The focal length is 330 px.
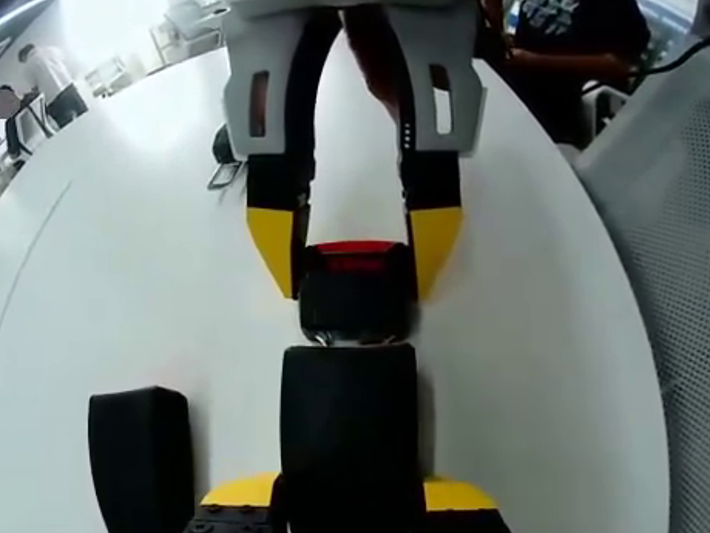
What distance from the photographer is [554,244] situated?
0.16 meters

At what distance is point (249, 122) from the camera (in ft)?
0.39

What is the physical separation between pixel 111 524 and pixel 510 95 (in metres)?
0.43

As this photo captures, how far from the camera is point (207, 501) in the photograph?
6.8 cm

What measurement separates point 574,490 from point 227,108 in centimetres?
21.8

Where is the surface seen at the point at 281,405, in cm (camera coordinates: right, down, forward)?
(-2.5, 4.6, 10.0)

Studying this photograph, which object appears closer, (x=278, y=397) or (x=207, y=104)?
(x=278, y=397)

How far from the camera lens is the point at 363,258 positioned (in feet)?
0.46

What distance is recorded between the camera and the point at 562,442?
104mm

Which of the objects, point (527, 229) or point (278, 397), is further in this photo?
point (527, 229)

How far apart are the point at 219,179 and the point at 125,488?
200 mm

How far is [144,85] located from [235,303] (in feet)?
1.89

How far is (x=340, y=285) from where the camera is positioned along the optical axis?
13.6 centimetres

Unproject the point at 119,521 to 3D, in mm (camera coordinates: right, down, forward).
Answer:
(-100, 101, 77)

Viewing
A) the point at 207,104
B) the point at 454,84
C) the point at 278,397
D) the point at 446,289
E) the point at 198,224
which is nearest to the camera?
the point at 454,84

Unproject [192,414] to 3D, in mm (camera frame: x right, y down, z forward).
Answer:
(-75, 65, 124)

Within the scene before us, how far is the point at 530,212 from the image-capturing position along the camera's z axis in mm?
176

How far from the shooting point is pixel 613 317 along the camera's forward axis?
0.439 feet

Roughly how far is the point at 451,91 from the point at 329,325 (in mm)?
105

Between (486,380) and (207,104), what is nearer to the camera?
(486,380)

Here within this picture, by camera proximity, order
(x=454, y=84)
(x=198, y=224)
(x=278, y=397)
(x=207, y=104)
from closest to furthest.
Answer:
(x=454, y=84), (x=278, y=397), (x=198, y=224), (x=207, y=104)

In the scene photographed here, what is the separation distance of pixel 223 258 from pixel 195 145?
14.9 cm

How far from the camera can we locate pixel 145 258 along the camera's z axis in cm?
18.2
